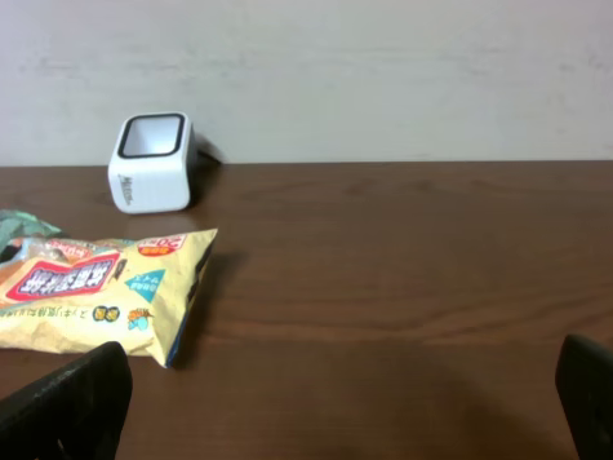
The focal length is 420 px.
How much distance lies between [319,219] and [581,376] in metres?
0.396

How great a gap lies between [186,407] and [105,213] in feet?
1.064

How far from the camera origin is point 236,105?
578 mm

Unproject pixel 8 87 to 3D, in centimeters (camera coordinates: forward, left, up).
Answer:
(59.8, 40.7, 19.6)

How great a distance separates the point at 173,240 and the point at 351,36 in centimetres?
33.9

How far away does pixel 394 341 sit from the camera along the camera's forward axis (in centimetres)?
31.1

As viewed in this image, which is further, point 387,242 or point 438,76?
point 438,76

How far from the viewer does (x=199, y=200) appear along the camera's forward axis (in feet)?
1.754

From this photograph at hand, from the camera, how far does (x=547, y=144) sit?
1.847ft

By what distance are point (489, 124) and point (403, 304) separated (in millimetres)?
342

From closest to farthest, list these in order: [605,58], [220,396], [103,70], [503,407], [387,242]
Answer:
[503,407]
[220,396]
[387,242]
[605,58]
[103,70]

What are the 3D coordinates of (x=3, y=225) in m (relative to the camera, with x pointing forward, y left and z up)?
(0.411, 0.284, 0.004)

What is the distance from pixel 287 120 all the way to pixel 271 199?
0.129 metres

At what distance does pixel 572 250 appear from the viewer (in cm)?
38.8

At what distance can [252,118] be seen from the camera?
1.922 feet

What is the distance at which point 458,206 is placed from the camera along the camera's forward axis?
47.3 centimetres

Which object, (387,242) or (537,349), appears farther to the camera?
(387,242)

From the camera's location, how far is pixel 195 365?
311 mm

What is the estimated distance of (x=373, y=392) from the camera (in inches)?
10.86

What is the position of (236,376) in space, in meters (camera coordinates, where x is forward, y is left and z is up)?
(0.298, 0.048, -0.103)

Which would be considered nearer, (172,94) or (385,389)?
(385,389)

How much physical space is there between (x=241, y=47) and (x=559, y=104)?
16.72 inches

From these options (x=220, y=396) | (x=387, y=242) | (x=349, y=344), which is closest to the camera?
(x=220, y=396)
